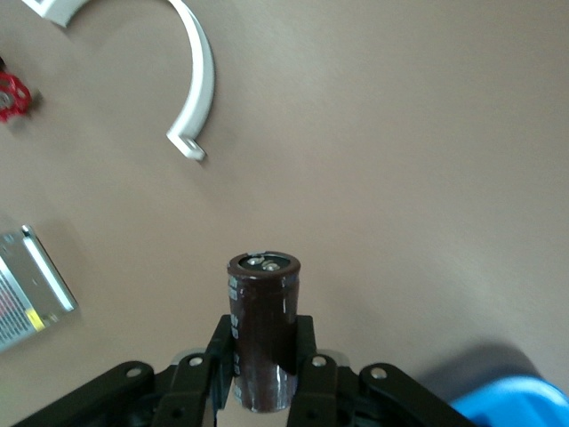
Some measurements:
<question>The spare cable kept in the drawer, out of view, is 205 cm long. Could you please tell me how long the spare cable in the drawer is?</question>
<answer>205 cm</answer>
<question>Tell me: point <173, 391> or the capacitor at <261, 328>, which is nearer the camera?</question>
<answer>Point <173, 391>.</answer>
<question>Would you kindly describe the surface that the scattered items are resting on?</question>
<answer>They are resting on a smooth, beige-grey surface.</answer>
<question>In this picture, how far from the camera is point <36, 366> (centimetres)? No need to be exact.</question>
<answer>38 cm.</answer>
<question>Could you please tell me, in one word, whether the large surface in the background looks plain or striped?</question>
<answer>Plain</answer>
<question>Report the depth value at point <170, 120>. [centimetres] No need to be exact.</question>
<answer>31 cm.</answer>
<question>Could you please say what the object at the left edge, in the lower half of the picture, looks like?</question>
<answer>It is a silver metal box with slotted vents and a small yellow label.</answer>
